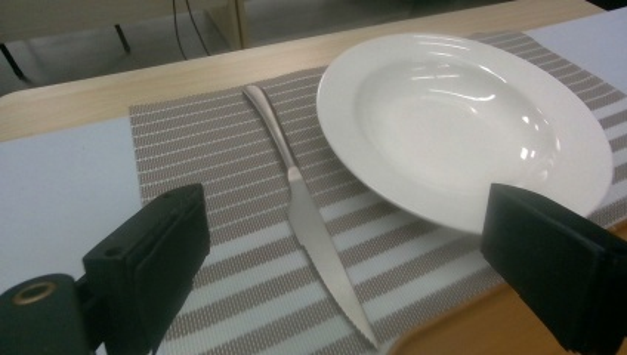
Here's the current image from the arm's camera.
Of the two, the steel knife at pixel x=311, y=222 and the light wooden strip at pixel x=89, y=95, the one nearest the camera is the steel knife.
In terms of distance to the camera, between the white deep plate at pixel x=462, y=126 and the spot at x=219, y=234 the larger belongs to the white deep plate at pixel x=462, y=126.
The distance from the camera to the grey striped placemat at pixel x=222, y=200 is 8.7 inches.
Between the spot at x=308, y=194 and the spot at x=305, y=30, the one that lies farther from the camera is the spot at x=305, y=30.
The photo places the spot at x=394, y=336 at a depth of 6.9 inches.
The z-distance from the camera to the spot at x=478, y=156 is 9.9 inches.
